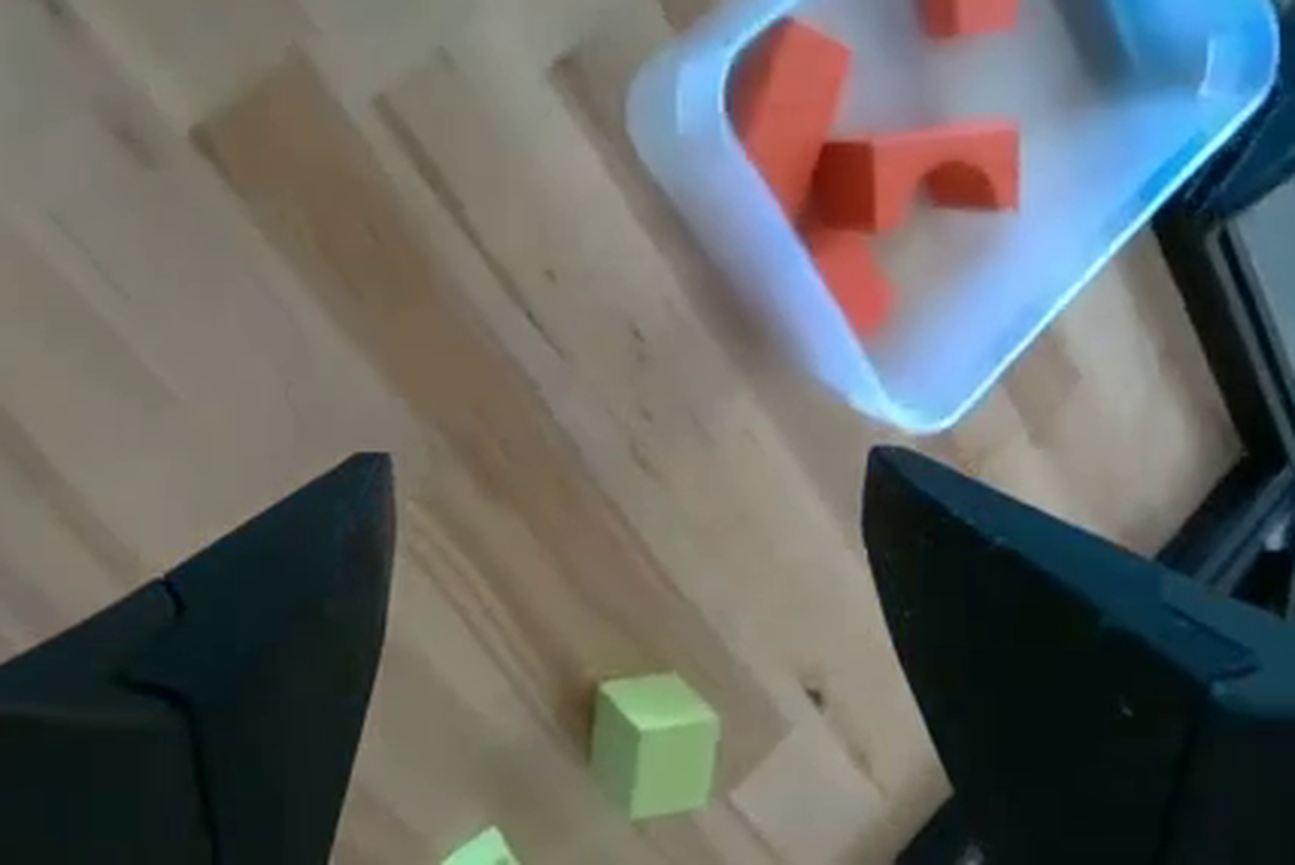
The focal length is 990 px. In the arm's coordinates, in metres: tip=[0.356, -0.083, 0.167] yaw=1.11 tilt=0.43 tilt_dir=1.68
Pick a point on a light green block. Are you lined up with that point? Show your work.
Light green block: pixel (659, 726)
Going straight down, the gripper lands at: (351, 305)
Error right in the picture ≈ 0.098 m
Error up in the picture ≈ -0.145 m
Picture right, in the arm's axes = (cos(yaw), sin(yaw)) = (cos(1.11), sin(1.11)) = (0.445, 0.896)
Picture up, in the arm's axes = (-sin(yaw), cos(yaw)) = (-0.896, 0.445)
Move = error right × picture right + error up × picture up = 0.098 × (0.445, 0.896) + (-0.145) × (-0.896, 0.445) = (0.174, 0.023) m
Target = tip + move = (0.356, -0.083) + (0.174, 0.023) = (0.530, -0.060) m
Distance to move = √(0.174² + 0.023²) = 0.176 m
Lined up (within 0.02 m)? 0.176 ≥ 0.02, so no
